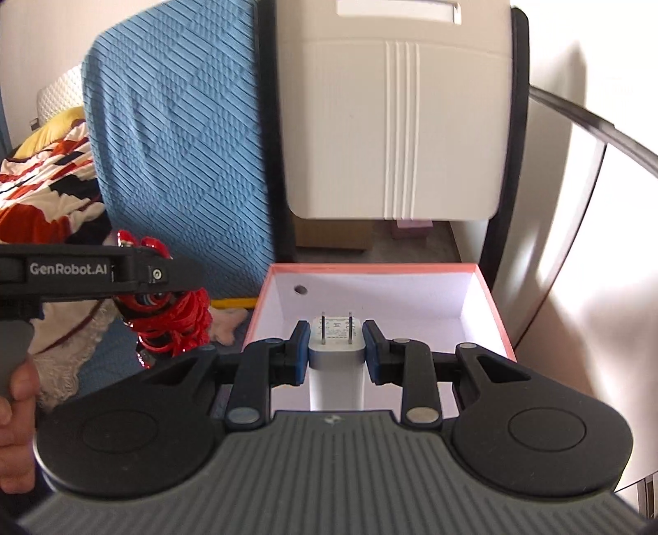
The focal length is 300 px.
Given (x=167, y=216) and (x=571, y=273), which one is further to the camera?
(x=167, y=216)

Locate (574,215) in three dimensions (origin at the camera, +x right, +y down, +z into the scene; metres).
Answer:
(0.355, -0.053, 0.347)

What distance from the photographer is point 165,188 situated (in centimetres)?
41.9

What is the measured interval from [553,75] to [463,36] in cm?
26.9

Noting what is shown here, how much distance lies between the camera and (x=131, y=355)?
412mm

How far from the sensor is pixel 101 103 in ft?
1.143

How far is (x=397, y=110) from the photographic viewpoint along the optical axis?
0.329 metres

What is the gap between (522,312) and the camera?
1.653 ft

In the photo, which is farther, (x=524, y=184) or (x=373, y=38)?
(x=524, y=184)

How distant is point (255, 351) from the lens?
0.274 ft

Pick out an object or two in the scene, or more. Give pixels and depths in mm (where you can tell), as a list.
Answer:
- white plug charger (336, 353): 104 mm
- pink box (370, 270): 419 mm
- red figurine (177, 321): 161 mm
- patterned blanket (37, 193)

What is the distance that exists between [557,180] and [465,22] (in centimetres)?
28.6

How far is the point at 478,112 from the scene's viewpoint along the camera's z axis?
0.320m

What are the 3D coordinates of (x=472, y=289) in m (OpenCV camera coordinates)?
(0.201, 0.057, 0.413)

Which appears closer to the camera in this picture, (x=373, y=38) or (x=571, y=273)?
(x=373, y=38)

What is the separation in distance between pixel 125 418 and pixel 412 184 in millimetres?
380

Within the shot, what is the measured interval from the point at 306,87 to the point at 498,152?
0.840 ft

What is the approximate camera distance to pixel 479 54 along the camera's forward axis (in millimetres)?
283
